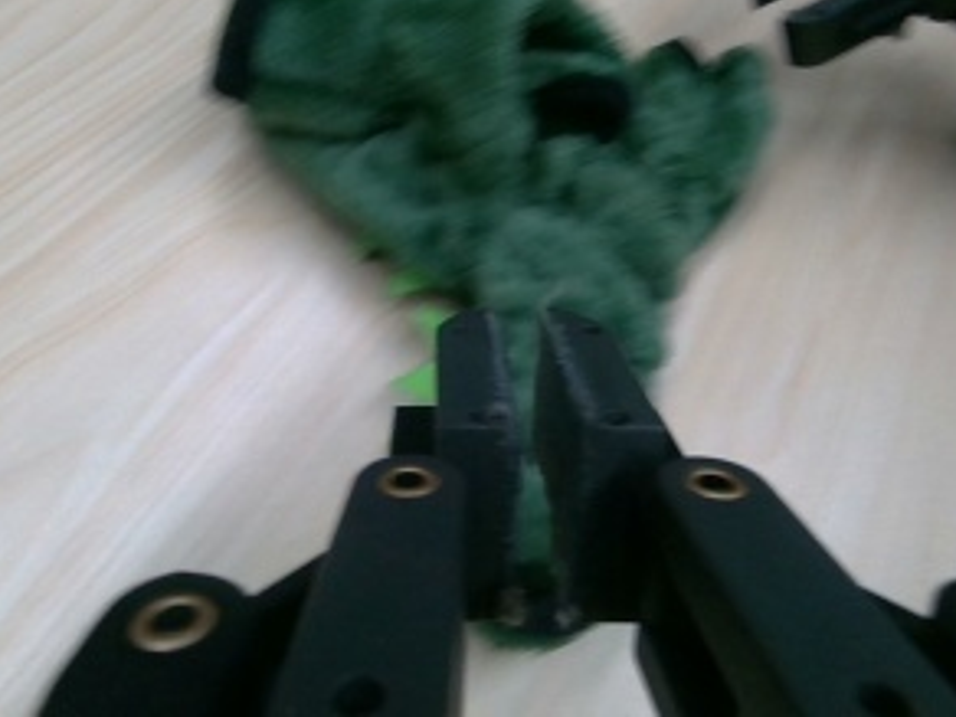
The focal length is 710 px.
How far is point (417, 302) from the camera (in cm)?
22.7
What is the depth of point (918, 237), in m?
0.286
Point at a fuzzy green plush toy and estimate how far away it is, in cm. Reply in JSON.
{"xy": [528, 158], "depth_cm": 23.1}
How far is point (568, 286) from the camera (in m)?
0.211
